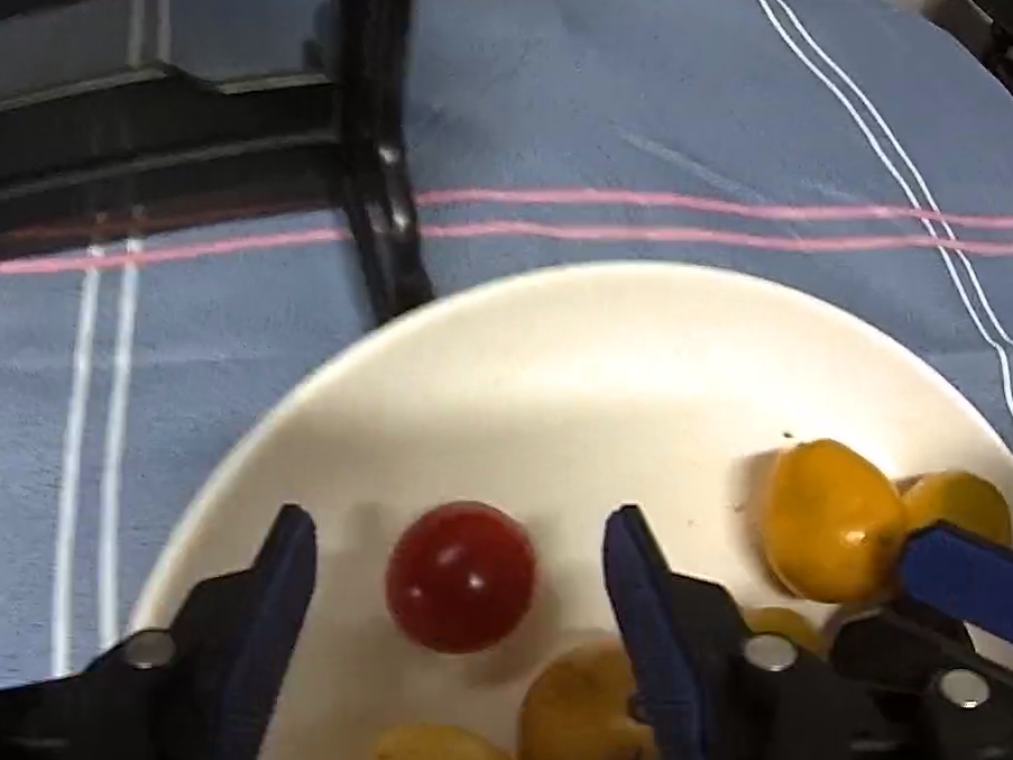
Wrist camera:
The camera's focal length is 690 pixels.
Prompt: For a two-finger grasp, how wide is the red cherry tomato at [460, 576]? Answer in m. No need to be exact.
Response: 0.03 meters.

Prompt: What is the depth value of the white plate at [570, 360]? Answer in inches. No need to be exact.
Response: 7 inches.

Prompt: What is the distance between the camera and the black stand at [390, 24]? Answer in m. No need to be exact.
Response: 0.15 meters.

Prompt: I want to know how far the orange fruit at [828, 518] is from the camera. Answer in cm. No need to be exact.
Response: 14 centimeters.

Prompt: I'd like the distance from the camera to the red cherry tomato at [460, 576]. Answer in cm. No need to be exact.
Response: 13 centimeters.

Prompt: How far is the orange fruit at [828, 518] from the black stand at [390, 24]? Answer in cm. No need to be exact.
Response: 15 centimeters.

